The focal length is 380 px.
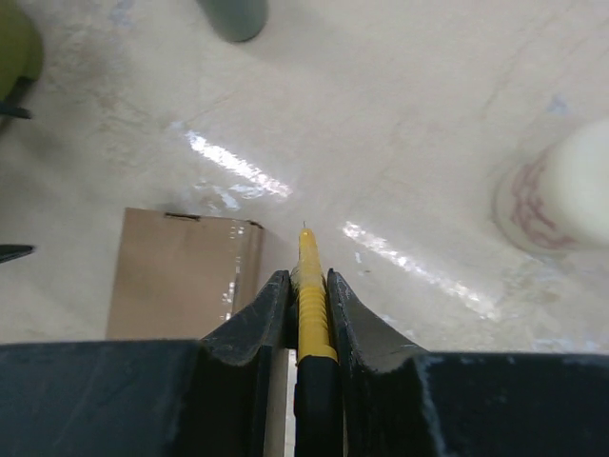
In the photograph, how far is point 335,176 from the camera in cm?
33.9

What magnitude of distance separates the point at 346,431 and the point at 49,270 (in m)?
0.403

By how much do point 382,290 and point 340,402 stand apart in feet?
0.861

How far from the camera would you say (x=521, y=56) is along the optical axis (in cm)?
32.6

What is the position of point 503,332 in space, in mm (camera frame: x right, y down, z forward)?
(160, 82, 309)

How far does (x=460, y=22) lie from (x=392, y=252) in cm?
21.8

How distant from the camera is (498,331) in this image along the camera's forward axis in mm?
310

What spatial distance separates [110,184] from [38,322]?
6.10 inches

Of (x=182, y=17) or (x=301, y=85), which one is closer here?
(x=301, y=85)

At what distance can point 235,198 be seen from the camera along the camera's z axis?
350mm

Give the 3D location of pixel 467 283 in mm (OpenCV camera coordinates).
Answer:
(132, 41, 316)

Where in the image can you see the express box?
[180,276]

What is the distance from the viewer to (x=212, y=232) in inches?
11.28

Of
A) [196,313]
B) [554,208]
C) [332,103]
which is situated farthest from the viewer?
[332,103]

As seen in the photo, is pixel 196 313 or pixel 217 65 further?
pixel 217 65

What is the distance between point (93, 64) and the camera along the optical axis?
38.3cm

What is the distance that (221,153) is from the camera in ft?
1.168

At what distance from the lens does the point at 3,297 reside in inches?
14.77
